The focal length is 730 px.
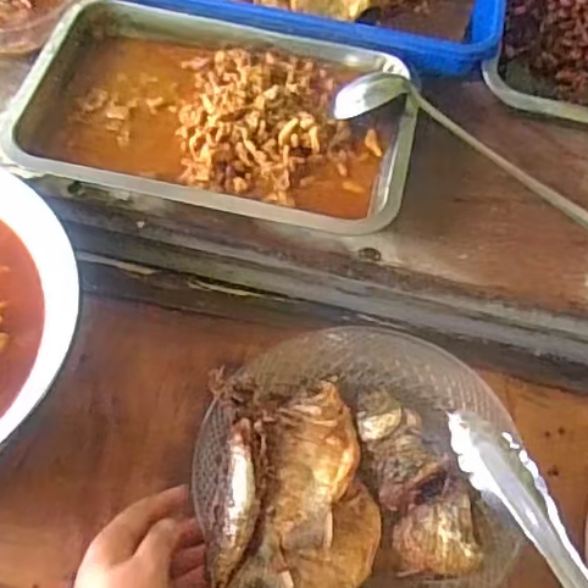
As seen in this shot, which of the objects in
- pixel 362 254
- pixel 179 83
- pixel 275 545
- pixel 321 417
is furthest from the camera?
pixel 179 83

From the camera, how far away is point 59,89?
2.026ft

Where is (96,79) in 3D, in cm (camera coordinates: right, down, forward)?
(-16.7, -18.1, 63.0)

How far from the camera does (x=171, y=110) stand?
0.62 m

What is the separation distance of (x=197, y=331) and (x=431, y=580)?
25.5cm

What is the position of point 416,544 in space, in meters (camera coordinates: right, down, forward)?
(0.078, 0.158, 0.449)

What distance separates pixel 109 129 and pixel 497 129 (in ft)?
1.10

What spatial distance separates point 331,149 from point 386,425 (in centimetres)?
23.1

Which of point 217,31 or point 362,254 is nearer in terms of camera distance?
point 362,254

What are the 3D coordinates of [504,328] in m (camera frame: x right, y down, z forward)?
(0.161, 0.027, 0.555)

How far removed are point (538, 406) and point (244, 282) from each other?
247mm

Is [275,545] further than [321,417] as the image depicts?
No

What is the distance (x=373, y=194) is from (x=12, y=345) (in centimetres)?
28.5

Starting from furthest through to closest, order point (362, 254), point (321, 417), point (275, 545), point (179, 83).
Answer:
1. point (179, 83)
2. point (362, 254)
3. point (321, 417)
4. point (275, 545)

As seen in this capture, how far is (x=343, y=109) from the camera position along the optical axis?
59.3 centimetres

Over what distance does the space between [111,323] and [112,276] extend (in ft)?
0.14

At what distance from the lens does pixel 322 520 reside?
44.8 cm

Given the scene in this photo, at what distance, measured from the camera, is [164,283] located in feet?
1.95

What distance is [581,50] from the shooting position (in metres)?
0.69

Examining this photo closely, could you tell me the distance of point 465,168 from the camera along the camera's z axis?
60.2 cm

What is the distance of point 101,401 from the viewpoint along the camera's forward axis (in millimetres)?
540

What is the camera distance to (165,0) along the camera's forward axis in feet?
2.13
